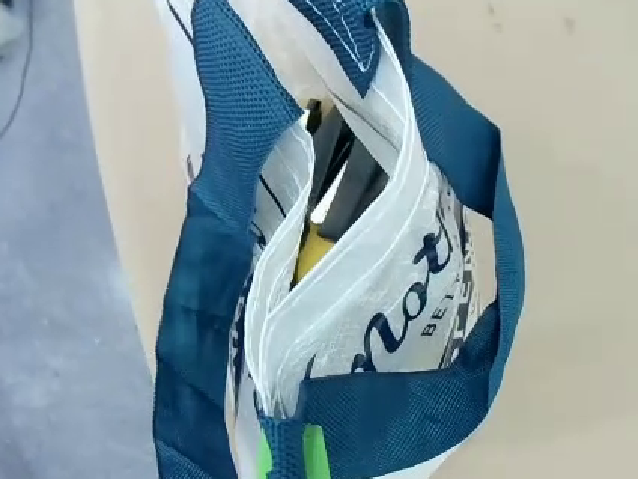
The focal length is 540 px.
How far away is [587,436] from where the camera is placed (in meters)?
0.360

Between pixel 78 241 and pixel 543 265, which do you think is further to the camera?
pixel 78 241

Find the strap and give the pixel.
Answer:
(352, 398)

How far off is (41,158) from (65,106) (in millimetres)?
159

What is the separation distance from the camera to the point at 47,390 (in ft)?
4.696

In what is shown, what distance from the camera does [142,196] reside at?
16.41 inches

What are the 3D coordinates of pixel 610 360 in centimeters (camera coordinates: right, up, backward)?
(21.4, -8.5, -35.1)

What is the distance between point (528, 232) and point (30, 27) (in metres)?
1.462

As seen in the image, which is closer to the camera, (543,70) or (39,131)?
(543,70)

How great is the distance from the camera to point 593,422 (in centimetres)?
35.8

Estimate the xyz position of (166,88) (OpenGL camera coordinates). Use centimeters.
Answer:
(-11.8, 11.9, -40.2)

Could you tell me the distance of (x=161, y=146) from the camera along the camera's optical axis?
40.8 cm

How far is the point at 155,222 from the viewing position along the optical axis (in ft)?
1.366

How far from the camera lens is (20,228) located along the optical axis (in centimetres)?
138.1

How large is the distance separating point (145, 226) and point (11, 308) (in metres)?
1.288

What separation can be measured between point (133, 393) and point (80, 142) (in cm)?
67.3

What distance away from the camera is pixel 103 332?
1353 mm
